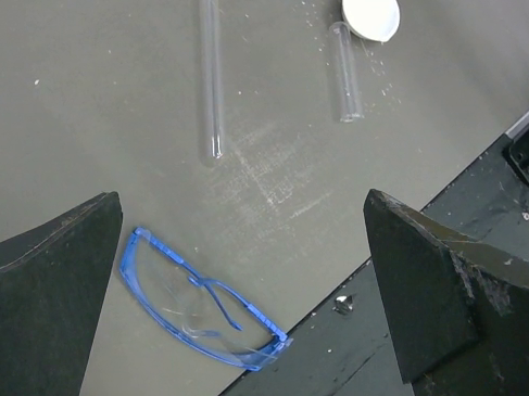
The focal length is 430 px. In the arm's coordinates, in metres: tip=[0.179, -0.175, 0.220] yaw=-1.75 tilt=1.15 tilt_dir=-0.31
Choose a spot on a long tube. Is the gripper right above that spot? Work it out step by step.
Long tube: at (214, 130)
Where the gripper would land: (170, 236)
Offset right in the picture ≈ 0.034 m
Offset up in the picture ≈ 0.091 m
Picture right, in the arm's axes = (cos(yaw), sin(yaw)) = (cos(-1.75), sin(-1.75)) = (-0.178, -0.984)
Picture up, in the arm's axes = (-sin(yaw), cos(yaw)) = (0.984, -0.178)
Move = offset right · picture right + offset up · picture up = 0.034 · (-0.178, -0.984) + 0.091 · (0.984, -0.178) = (0.083, -0.050) m
New position = tip + move = (0.179, -0.175) + (0.083, -0.050) = (0.262, -0.225) m
Length of the move = √(0.083² + (-0.050)²) = 0.097 m
Lined up (within 0.02 m)? 0.097 ≥ 0.02, so no
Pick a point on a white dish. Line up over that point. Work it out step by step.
White dish: at (368, 3)
Where the gripper would land: (170, 236)
Offset right in the picture ≈ 0.186 m
Offset up in the picture ≈ 0.231 m
Picture right, in the arm's axes = (cos(yaw), sin(yaw)) = (cos(-1.75), sin(-1.75)) = (-0.178, -0.984)
Picture up, in the arm's axes = (-sin(yaw), cos(yaw)) = (0.984, -0.178)
Move = offset right · picture right + offset up · picture up = 0.186 · (-0.178, -0.984) + 0.231 · (0.984, -0.178) = (0.194, -0.224) m
New position = tip + move = (0.179, -0.175) + (0.194, -0.224) = (0.373, -0.399) m
Length of the move = √(0.194² + (-0.224)²) = 0.296 m
Lined up before the move (within 0.02 m)? 0.296 ≥ 0.02, so no
